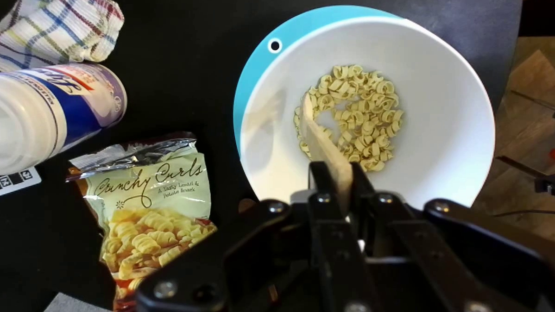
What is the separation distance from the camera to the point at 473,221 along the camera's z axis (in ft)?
0.365

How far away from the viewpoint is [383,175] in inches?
20.82

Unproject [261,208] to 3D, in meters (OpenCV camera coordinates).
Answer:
(-0.006, 0.018, 0.120)

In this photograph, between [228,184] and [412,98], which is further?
[228,184]

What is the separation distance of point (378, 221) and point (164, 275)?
0.070 m

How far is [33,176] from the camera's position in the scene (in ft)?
1.939

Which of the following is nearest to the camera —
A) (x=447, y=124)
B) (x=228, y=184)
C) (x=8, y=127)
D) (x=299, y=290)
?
(x=299, y=290)

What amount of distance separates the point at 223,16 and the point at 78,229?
0.468m

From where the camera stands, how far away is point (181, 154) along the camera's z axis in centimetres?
53.4

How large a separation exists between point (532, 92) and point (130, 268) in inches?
56.10

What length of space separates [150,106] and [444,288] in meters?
0.544

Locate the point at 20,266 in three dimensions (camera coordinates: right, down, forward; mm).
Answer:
(-504, 218, 666)

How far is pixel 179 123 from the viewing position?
55.8 centimetres

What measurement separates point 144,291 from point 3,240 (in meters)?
0.760

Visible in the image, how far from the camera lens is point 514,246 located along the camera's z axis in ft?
0.325

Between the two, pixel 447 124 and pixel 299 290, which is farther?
pixel 447 124

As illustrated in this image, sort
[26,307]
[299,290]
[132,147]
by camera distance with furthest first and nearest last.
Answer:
[26,307], [132,147], [299,290]

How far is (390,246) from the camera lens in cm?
10.6

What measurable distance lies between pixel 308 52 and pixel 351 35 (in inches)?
2.02

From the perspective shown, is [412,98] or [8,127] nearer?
[8,127]

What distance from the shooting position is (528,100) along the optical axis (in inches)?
49.51

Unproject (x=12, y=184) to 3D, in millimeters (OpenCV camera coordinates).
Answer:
(-465, 50, 595)

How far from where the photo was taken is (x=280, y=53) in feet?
1.187
